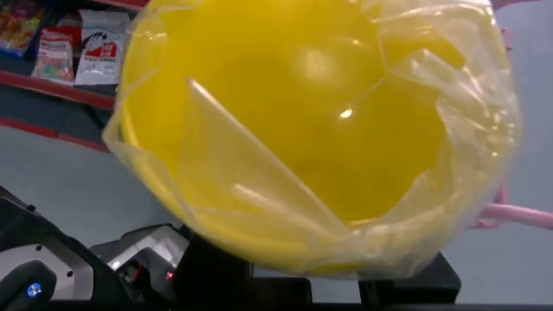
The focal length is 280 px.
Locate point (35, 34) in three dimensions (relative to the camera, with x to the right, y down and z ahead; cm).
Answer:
(-69.6, -35.7, 83.9)

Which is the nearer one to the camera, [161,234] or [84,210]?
[161,234]

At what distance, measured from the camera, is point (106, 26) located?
31.91 inches

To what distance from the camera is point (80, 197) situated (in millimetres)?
1229

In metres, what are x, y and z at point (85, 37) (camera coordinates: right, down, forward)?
(-0.532, -0.336, 0.805)

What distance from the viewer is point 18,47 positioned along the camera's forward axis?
2.691 ft

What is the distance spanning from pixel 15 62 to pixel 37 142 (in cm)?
61.0

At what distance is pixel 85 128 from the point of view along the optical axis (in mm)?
1209

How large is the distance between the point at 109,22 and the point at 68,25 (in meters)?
0.137

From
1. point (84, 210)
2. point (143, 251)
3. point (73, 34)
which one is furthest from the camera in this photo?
point (84, 210)

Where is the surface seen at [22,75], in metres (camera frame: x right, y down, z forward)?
(-0.722, -0.234, 0.825)

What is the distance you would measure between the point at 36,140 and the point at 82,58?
76.9 centimetres

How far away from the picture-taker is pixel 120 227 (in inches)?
46.81

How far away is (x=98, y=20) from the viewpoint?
32.04 inches

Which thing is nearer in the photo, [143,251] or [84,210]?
[143,251]

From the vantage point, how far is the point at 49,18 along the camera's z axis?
2.815ft

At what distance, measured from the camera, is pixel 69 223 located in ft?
3.946

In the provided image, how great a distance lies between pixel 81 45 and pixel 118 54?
0.385 ft

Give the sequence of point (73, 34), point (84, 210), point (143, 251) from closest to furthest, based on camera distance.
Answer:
point (73, 34) < point (143, 251) < point (84, 210)

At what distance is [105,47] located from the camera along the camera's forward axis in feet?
2.612

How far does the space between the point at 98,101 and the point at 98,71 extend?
8.5 cm

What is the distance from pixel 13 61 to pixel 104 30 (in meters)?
0.289
